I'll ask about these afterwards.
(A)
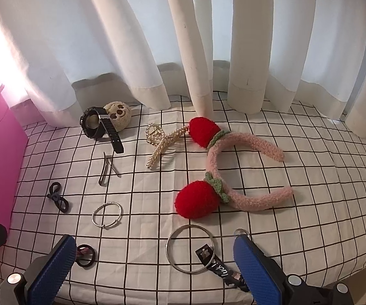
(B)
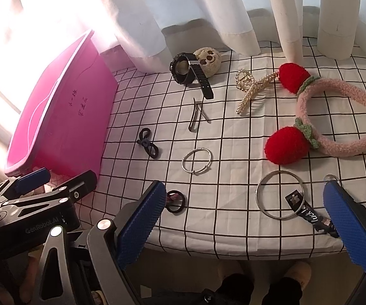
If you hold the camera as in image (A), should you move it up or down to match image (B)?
Down.

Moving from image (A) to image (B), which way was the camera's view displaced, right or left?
Left.

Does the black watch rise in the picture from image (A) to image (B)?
Yes.

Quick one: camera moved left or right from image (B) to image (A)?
Right.

